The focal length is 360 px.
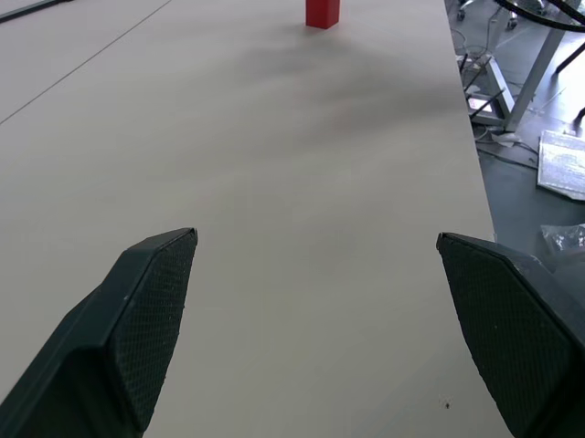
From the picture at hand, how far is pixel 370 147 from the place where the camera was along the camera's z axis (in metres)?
0.278

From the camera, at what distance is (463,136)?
0.283 meters

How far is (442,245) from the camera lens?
0.103m

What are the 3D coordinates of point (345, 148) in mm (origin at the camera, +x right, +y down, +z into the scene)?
(41, -56, 278)

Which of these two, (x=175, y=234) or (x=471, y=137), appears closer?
(x=175, y=234)

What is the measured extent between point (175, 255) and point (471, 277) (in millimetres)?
69

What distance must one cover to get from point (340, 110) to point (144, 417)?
29.5 cm

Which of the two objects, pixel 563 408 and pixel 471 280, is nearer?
pixel 563 408

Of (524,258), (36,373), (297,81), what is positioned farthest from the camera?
(297,81)

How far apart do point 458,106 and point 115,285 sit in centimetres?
32.8

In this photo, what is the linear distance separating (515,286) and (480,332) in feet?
0.056

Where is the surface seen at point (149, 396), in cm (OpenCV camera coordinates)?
(-2.8, 3.4, 6.9)

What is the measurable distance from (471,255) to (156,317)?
0.235ft

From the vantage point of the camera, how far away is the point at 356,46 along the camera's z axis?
1.363 ft

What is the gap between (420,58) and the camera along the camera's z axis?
0.385 metres

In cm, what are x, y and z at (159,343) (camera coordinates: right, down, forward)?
(-2.7, 2.5, 7.3)

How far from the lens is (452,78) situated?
1.157 ft

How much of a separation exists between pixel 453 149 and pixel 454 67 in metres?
0.151

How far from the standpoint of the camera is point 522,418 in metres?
0.066

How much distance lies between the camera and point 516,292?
0.067 meters

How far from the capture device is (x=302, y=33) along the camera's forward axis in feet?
1.480

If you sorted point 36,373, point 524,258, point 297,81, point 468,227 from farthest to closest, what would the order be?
point 297,81
point 468,227
point 524,258
point 36,373

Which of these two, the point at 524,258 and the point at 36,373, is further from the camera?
the point at 524,258
